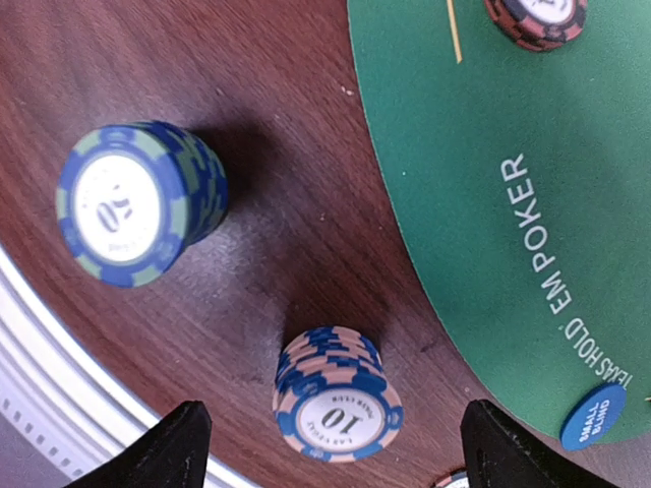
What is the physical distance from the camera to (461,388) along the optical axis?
0.135 metres

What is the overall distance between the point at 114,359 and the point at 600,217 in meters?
0.223

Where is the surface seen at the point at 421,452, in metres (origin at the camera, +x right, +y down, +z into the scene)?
(0.045, 0.105, 0.145)

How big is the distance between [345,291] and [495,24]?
11.2cm

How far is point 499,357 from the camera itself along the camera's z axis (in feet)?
0.424

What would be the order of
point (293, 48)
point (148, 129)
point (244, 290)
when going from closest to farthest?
point (148, 129)
point (293, 48)
point (244, 290)

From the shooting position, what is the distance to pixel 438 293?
12.1 centimetres

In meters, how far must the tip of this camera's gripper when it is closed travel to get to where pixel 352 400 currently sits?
0.009

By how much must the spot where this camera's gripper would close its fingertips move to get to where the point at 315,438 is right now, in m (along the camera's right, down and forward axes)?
(-0.006, 0.008, 0.005)

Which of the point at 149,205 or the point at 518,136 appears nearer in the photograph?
the point at 149,205

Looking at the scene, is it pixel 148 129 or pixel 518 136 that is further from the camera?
pixel 518 136

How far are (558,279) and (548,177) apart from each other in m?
0.043

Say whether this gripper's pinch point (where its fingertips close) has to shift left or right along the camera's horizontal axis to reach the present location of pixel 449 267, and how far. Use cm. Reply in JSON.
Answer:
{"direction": "right", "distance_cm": 4.1}

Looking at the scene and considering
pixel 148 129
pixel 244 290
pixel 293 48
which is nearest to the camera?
pixel 148 129

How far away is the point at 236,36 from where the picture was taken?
0.101 metres

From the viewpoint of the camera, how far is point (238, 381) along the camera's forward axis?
0.436 ft

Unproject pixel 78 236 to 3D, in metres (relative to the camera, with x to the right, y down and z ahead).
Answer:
(-0.064, -0.001, 0.071)

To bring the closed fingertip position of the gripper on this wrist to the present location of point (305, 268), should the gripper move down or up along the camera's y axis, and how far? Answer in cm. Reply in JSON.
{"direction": "up", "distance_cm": 4.5}

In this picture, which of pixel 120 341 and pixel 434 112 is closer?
pixel 434 112

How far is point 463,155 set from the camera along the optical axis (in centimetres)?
10.9

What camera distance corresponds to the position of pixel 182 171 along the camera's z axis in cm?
7.2

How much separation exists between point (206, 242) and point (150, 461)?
0.249 ft

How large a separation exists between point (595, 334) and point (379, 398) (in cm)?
11.8

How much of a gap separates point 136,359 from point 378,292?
0.109 m

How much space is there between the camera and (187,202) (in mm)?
72

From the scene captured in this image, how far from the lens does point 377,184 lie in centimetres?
11.4

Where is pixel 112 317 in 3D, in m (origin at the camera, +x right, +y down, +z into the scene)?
(-0.094, 0.033, 0.126)
